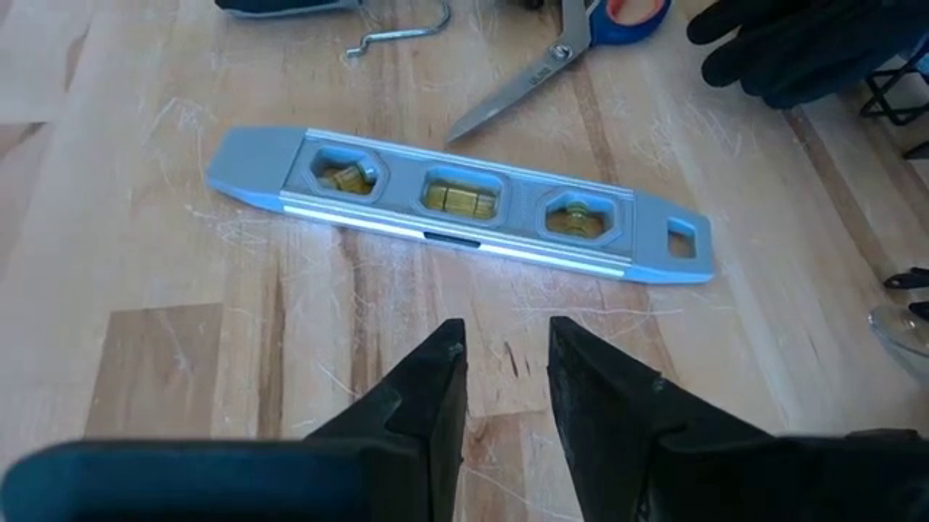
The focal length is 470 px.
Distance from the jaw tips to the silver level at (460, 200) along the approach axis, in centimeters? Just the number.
11.2
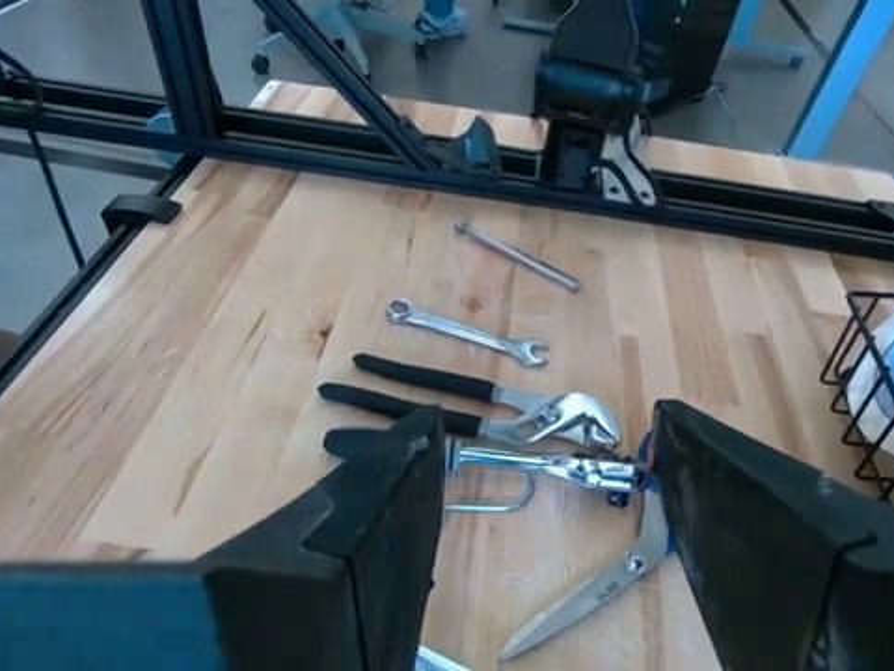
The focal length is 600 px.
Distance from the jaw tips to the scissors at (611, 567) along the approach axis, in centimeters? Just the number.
17.7
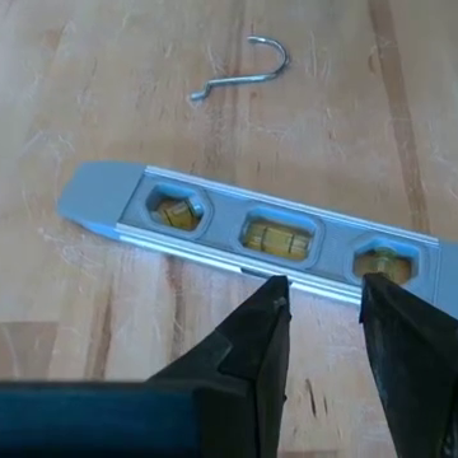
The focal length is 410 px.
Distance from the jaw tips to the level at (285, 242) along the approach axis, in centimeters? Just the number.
9.3
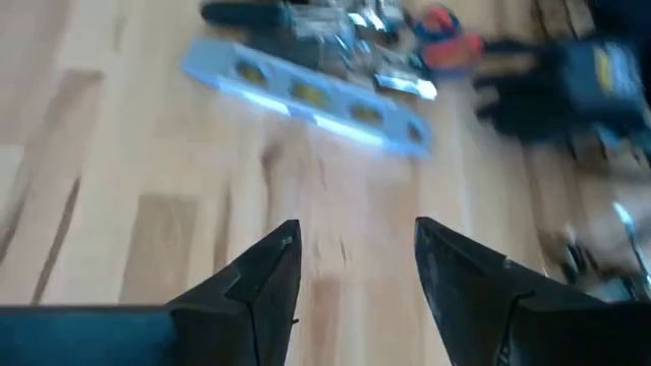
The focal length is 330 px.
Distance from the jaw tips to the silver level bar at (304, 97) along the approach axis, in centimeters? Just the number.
19.9
